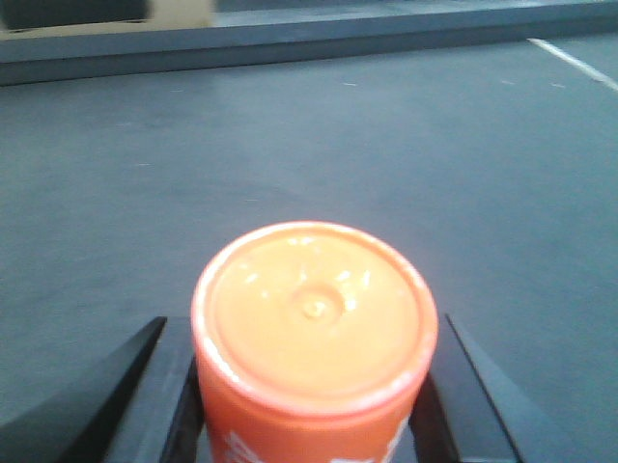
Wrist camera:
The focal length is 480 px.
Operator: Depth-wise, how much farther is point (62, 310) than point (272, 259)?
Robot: 372 millimeters.
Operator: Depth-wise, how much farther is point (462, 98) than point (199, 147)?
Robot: 149 millimeters.
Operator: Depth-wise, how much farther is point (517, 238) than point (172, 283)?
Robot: 81 millimeters.
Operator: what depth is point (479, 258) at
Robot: 565 millimeters.
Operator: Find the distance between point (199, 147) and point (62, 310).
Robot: 305 millimeters.
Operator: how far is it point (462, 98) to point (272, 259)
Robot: 823 millimeters.
